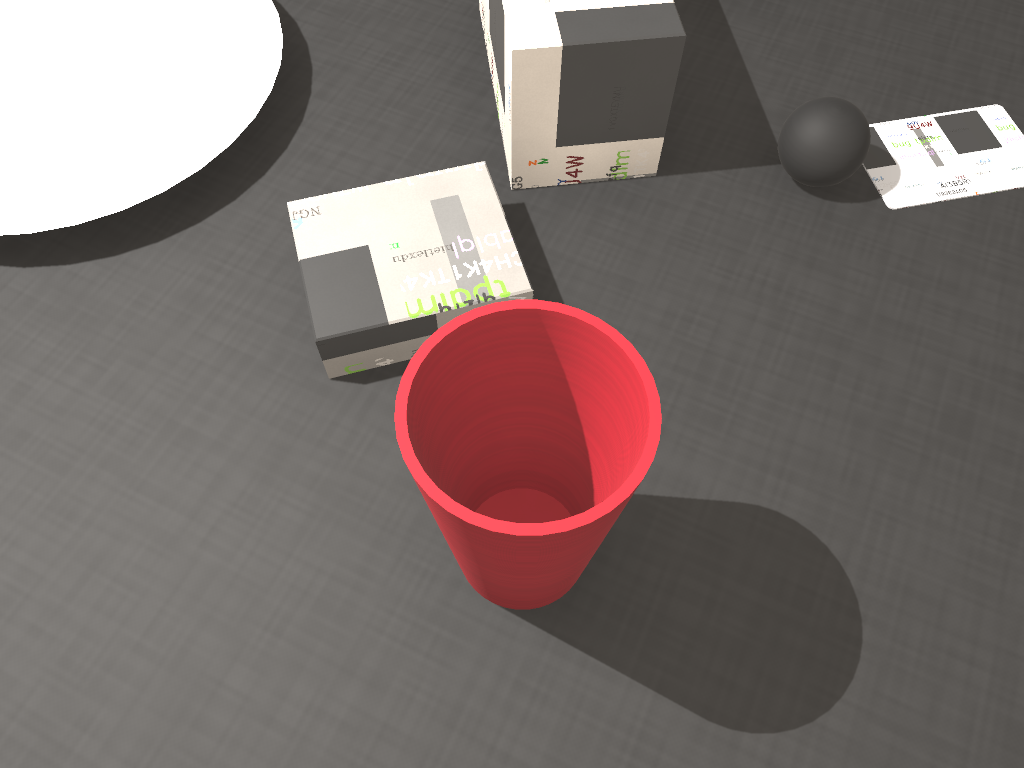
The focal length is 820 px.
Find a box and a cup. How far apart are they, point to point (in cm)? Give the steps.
Box: pixel (402, 263), depth: about 32.7 cm
Cup: pixel (526, 441), depth: about 27.9 cm
Offset across the image: about 8.4 cm
Depth offset = 32.7 - 27.9 = 4.8 cm
Straight-line distance = sqrt(offset across the image^2 + depth offset^2) = sqrt(8.4^2 + 4.8^2) = 9.7 cm
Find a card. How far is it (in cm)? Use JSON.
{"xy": [945, 156], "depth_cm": 39.7}
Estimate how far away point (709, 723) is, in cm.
26.9
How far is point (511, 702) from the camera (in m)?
0.272
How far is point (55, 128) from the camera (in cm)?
39.9
